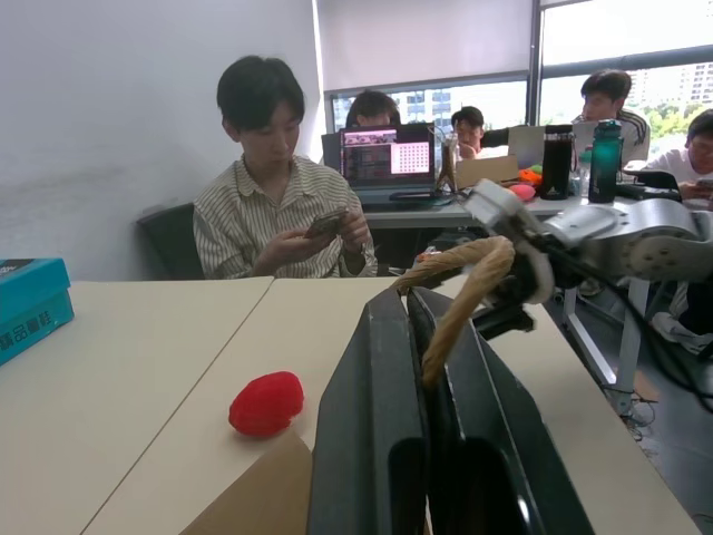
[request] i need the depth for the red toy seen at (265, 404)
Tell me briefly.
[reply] About 16.2 inches from the camera.
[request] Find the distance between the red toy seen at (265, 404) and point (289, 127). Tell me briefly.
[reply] That's roughly 29.6 inches.
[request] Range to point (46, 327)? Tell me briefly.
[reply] 26.8 inches.
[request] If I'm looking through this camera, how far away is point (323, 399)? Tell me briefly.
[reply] I'd say 2.7 inches.
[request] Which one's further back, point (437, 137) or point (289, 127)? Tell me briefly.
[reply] Point (437, 137) lies farther out.
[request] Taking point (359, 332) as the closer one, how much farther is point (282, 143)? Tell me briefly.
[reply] 37.2 inches, approximately.
